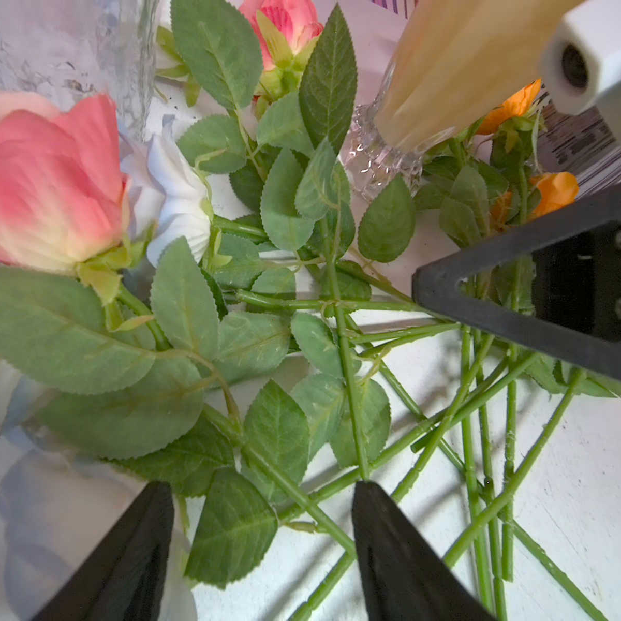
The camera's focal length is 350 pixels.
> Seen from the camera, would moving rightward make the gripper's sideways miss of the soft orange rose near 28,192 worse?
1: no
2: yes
2
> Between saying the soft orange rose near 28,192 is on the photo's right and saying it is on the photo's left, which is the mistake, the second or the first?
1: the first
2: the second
1
